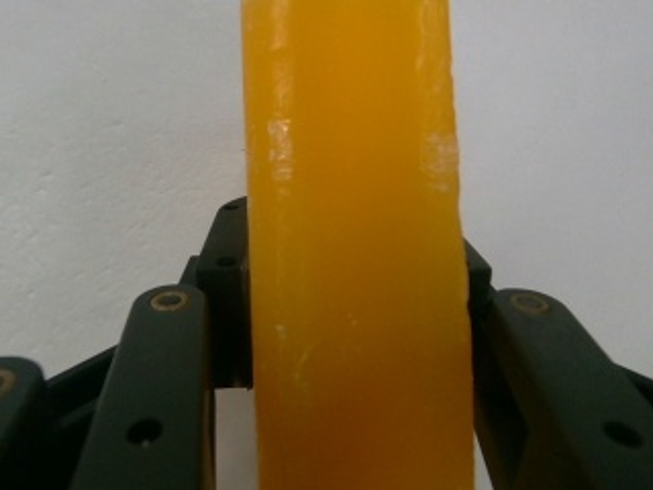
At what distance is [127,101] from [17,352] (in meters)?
0.076

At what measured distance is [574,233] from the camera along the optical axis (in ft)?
0.450

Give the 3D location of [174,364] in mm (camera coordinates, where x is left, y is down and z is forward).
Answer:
(21, 17, 61)

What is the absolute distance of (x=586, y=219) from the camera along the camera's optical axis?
138mm

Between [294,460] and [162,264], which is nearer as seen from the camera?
[294,460]

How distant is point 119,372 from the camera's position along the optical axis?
0.058m

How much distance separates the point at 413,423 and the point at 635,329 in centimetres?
10.1

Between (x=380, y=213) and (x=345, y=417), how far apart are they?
3.3 cm

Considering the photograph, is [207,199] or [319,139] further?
[207,199]

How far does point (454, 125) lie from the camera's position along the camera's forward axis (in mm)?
77

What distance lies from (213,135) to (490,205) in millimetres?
84

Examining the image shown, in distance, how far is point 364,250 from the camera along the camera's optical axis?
0.237 feet

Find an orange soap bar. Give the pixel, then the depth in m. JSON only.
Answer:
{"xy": [354, 246], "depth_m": 0.072}

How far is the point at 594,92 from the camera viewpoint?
0.462ft

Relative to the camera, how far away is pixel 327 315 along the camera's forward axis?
0.234 feet

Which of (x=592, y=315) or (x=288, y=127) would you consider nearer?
(x=288, y=127)

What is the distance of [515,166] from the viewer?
13.6cm

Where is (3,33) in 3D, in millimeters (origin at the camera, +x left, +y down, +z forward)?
(93, -61, 120)
